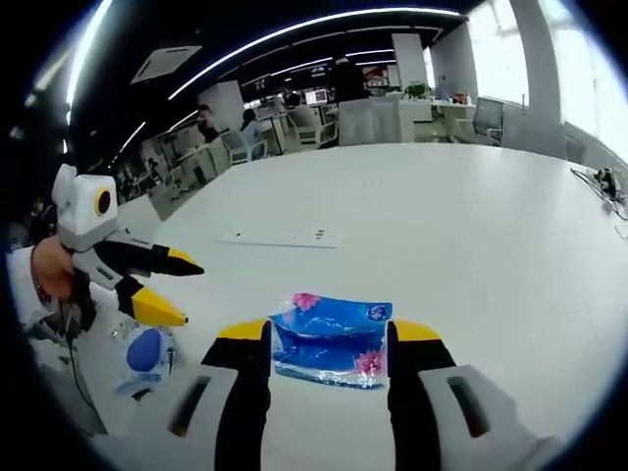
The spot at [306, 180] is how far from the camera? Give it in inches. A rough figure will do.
24
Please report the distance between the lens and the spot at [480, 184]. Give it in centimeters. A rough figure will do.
40
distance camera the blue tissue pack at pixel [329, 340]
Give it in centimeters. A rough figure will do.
20
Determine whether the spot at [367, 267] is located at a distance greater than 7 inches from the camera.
yes
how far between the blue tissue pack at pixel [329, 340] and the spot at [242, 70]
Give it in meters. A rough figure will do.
6.06
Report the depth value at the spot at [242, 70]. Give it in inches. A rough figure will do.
154
